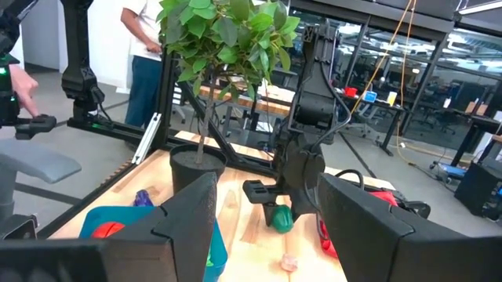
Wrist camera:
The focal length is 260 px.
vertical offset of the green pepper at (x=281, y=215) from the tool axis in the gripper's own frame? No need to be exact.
259 mm down.

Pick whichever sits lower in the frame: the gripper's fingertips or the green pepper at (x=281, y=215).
The green pepper at (x=281, y=215).

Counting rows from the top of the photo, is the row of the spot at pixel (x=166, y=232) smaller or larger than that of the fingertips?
Larger.

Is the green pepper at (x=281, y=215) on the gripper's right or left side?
Right.

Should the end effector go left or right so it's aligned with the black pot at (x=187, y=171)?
Left.

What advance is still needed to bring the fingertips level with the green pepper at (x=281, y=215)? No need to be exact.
321 mm.

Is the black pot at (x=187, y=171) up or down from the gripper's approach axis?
Down.

